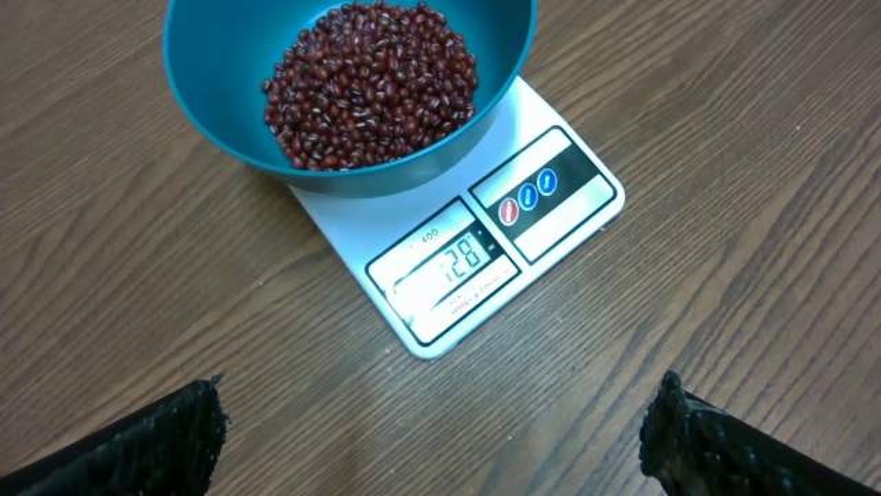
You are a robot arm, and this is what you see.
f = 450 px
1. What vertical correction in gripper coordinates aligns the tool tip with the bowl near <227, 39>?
Shift 6.9 cm up.
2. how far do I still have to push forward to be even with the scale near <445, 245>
Close to 15.3 cm.
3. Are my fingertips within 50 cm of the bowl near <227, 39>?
Yes.
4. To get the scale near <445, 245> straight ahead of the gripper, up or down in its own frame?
The gripper should go down.
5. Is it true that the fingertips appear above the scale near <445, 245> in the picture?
No.
